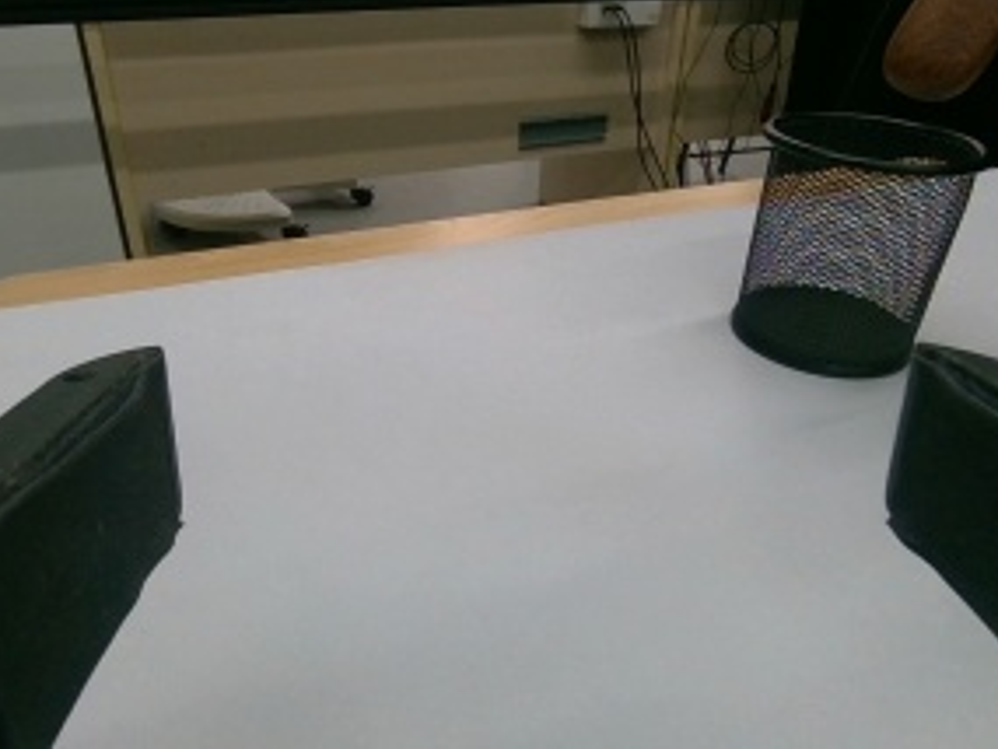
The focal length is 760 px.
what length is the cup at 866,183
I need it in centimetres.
12.6

